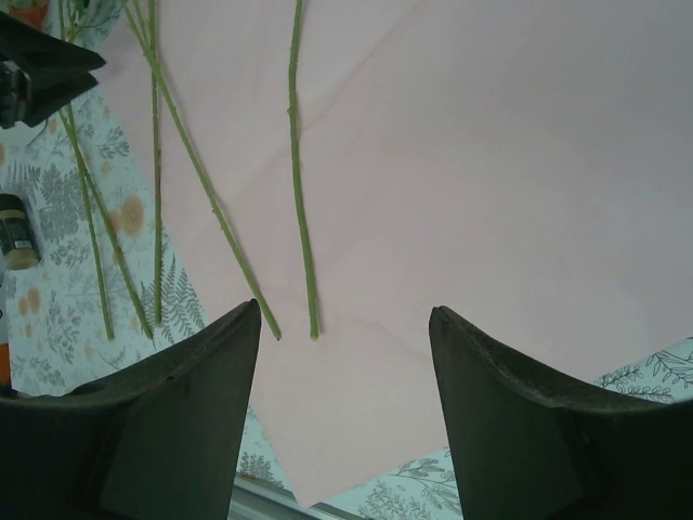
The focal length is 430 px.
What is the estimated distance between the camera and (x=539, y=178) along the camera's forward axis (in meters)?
0.25

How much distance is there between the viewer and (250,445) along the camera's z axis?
394mm

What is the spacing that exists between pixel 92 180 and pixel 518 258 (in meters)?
0.50

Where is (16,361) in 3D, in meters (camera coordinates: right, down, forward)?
(-0.522, 0.162, 0.663)

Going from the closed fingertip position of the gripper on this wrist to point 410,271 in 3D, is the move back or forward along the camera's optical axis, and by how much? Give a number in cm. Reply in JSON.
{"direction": "forward", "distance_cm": 15.0}

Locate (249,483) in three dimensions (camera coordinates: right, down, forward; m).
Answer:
(-0.094, 0.213, 0.400)

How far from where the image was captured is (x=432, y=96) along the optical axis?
0.931 ft

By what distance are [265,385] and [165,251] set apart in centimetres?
18.1

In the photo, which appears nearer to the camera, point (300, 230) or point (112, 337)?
point (300, 230)

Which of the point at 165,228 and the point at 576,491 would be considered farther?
the point at 165,228

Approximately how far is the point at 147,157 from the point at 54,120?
21.5 cm

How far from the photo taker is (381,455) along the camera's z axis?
32.0 centimetres

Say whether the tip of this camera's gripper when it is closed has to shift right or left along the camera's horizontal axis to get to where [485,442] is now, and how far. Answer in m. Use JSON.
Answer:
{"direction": "right", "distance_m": 0.030}

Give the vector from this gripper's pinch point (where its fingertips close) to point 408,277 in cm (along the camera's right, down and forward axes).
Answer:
(4.4, -0.5, 15.1)

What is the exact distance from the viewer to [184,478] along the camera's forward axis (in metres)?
0.08

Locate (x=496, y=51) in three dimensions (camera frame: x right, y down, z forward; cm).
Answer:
(9.1, -12.8, 26.1)

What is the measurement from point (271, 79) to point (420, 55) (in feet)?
0.44

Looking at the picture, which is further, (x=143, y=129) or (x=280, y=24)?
(x=143, y=129)

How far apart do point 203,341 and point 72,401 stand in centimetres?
4.2

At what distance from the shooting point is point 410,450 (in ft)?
1.01

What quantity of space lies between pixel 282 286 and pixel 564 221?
221 millimetres

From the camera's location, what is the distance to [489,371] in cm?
8.7

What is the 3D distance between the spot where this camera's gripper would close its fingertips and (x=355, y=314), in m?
0.18

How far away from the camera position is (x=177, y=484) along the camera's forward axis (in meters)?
0.08

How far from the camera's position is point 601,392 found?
2.93 inches

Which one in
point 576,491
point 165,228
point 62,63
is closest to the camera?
point 576,491

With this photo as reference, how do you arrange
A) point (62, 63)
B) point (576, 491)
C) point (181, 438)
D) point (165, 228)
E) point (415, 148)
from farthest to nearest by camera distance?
point (165, 228), point (62, 63), point (415, 148), point (181, 438), point (576, 491)
